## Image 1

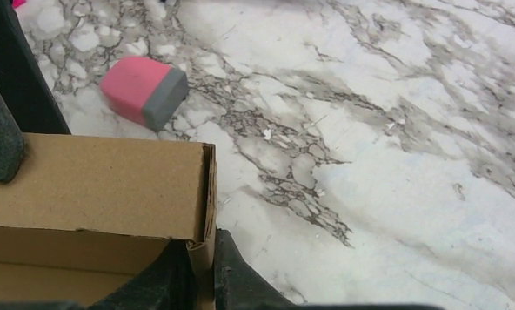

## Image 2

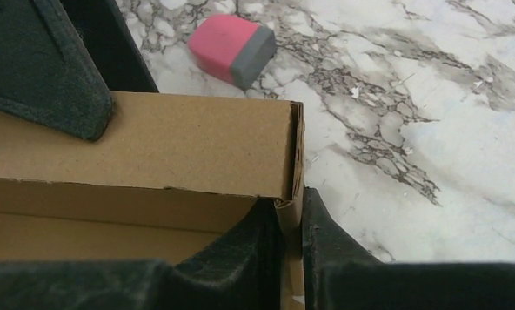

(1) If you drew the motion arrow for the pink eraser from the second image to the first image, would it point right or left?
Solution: left
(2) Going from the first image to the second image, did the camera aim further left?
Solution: yes
